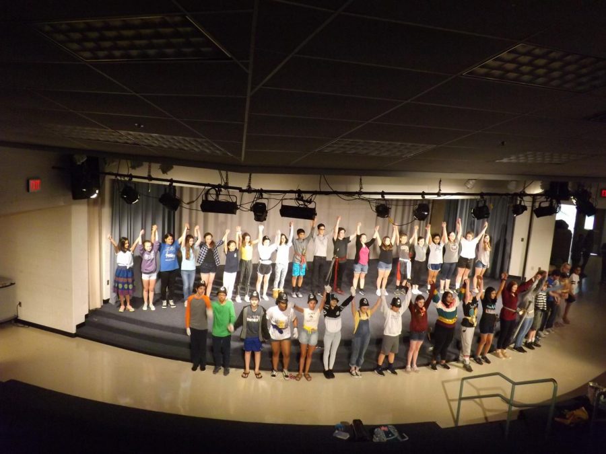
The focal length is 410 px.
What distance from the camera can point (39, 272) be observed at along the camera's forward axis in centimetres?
684

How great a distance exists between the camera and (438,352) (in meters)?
6.12

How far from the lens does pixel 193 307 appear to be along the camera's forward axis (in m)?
5.55

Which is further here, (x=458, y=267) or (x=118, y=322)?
(x=458, y=267)

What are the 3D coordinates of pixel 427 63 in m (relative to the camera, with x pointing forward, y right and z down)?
(1.51, 0.46, -0.60)

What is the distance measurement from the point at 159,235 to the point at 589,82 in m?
7.41

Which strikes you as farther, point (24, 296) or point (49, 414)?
point (24, 296)

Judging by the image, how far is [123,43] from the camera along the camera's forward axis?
1488 millimetres

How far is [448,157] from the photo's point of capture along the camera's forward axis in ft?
13.8

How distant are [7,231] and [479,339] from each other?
26.9 feet

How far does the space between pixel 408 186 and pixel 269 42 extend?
22.9ft

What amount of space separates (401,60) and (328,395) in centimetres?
476

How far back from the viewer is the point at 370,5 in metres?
1.06

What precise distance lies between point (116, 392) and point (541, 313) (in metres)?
6.67

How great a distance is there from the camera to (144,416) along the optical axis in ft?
13.9

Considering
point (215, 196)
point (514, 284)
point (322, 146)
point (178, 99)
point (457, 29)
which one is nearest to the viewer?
point (457, 29)

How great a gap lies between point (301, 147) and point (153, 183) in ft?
14.7

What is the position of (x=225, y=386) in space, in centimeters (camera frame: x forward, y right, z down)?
(539, -102, 210)

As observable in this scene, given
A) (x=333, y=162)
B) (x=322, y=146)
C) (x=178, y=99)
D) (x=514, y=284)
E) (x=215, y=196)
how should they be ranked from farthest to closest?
(x=215, y=196)
(x=514, y=284)
(x=333, y=162)
(x=322, y=146)
(x=178, y=99)

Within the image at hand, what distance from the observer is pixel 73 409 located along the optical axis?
4281mm

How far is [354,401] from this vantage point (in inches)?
206

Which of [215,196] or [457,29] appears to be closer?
[457,29]

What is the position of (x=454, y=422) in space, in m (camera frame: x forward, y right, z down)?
(4.88, 1.81, 2.33)
